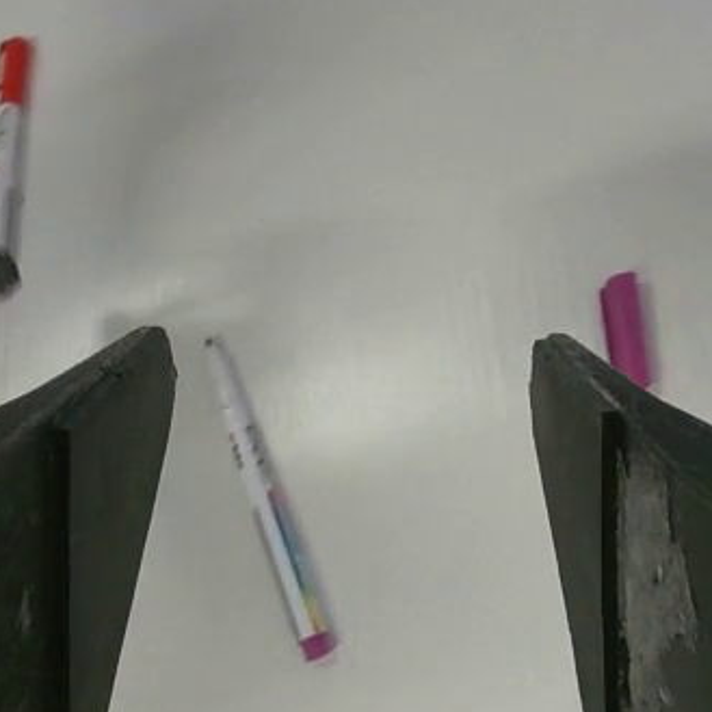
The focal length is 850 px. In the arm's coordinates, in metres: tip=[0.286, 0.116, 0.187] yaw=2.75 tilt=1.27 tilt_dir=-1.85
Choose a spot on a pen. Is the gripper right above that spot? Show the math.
Pen: at (249, 453)
Spot straight below the gripper: (537, 461)
Gap right in the image ≈ -0.114 m
Gap up in the image ≈ 0.006 m
Image right, in the arm's axes = (cos(yaw), sin(yaw)) = (cos(2.75), sin(2.75)) = (-0.924, 0.382)
Image up, in the arm's axes = (-sin(yaw), cos(yaw)) = (-0.382, -0.924)
Move = gap right × image right + gap up × image up = -0.114 × (-0.924, 0.382) + 0.006 × (-0.382, -0.924) = (0.103, -0.049) m
New position = tip + move = (0.286, 0.116) + (0.103, -0.049) = (0.389, 0.067) m
Distance to move = √(0.103² + (-0.049)²) = 0.114 m
Lined up (within 0.02 m)? 0.114 ≥ 0.02, so no
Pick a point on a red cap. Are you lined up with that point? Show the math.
Red cap: at (14, 53)
Spot straight below the gripper: (537, 461)
Gap right in the image ≈ -0.260 m
Gap up in the image ≈ 0.216 m
Image right, in the arm's axes = (cos(yaw), sin(yaw)) = (cos(2.75), sin(2.75)) = (-0.924, 0.382)
Image up, in the arm's axes = (-sin(yaw), cos(yaw)) = (-0.382, -0.924)
Move = gap right × image right + gap up × image up = -0.260 × (-0.924, 0.382) + 0.216 × (-0.382, -0.924) = (0.158, -0.299) m
New position = tip + move = (0.286, 0.116) + (0.158, -0.299) = (0.444, -0.183) m
Distance to move = √(0.158² + (-0.299)²) = 0.338 m
Lined up (within 0.02 m)? 0.338 ≥ 0.02, so no
